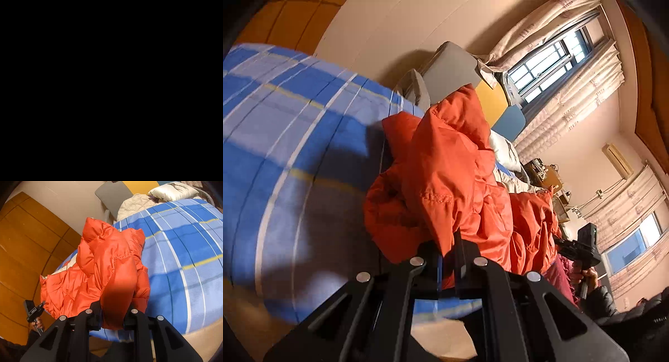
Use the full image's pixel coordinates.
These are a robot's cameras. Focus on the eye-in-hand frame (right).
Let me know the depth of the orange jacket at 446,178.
10.4 centimeters.
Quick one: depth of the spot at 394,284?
6.2 centimeters.
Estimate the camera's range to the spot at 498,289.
5.9 centimeters.
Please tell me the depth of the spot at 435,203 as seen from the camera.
9.7 centimeters.
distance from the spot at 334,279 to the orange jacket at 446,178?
14.5 centimeters.
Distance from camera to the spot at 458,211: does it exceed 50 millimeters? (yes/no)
Yes.
